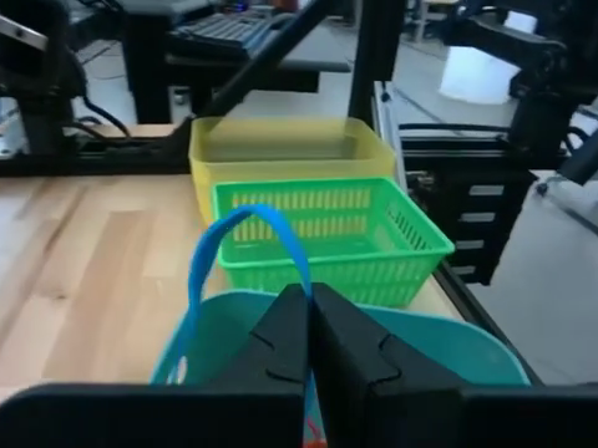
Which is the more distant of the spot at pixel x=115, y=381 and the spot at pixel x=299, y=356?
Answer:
The spot at pixel x=115, y=381 is farther.
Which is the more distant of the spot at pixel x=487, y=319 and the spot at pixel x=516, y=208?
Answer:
The spot at pixel x=516, y=208 is farther.
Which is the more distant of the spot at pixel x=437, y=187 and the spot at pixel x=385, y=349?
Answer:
The spot at pixel x=437, y=187 is farther.
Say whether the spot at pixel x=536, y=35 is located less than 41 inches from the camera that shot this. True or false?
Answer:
True.
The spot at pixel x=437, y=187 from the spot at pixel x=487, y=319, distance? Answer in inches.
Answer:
Somewhere around 10.2 inches.
